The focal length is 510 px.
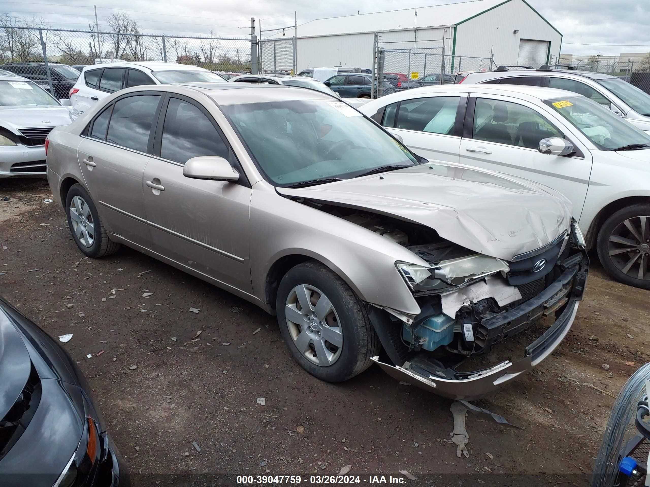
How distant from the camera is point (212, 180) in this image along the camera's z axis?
11.2 ft

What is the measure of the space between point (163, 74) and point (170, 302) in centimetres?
662

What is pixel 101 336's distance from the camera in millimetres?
3752

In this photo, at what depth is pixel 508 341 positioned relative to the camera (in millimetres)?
3525

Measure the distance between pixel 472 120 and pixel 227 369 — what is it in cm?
390

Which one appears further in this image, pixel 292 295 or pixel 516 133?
pixel 516 133

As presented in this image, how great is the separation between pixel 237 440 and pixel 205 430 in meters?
0.21

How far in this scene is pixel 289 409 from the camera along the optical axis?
116 inches

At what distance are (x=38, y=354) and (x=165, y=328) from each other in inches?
74.0

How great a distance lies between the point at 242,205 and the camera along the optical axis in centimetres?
333

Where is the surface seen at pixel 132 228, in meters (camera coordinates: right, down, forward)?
(-1.65, -0.13, 4.34)

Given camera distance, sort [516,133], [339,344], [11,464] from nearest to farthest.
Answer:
1. [11,464]
2. [339,344]
3. [516,133]

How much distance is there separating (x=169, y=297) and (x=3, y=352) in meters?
2.47

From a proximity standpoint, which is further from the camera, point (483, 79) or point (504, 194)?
point (483, 79)

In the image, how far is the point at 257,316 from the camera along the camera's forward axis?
158 inches

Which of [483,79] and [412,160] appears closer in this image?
[412,160]

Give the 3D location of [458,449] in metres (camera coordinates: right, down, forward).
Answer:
(0.70, 1.09, 2.67)

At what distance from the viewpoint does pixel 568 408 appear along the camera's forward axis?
2990mm

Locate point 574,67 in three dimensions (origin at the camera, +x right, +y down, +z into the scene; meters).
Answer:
(5.89, -4.16, 11.95)

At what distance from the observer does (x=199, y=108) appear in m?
3.75

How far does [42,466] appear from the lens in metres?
1.56

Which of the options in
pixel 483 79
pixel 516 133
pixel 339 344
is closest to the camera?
pixel 339 344

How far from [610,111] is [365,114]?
3.06m
